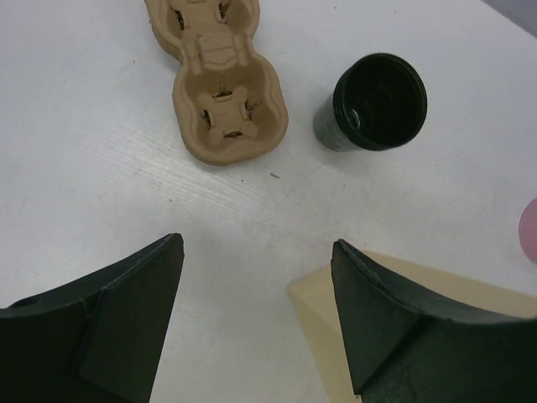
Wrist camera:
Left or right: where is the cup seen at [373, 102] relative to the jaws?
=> right
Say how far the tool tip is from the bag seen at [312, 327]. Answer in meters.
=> 0.298
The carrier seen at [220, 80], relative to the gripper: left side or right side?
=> left
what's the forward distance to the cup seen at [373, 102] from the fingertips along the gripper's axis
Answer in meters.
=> 0.236
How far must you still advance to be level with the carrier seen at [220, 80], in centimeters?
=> 22.9
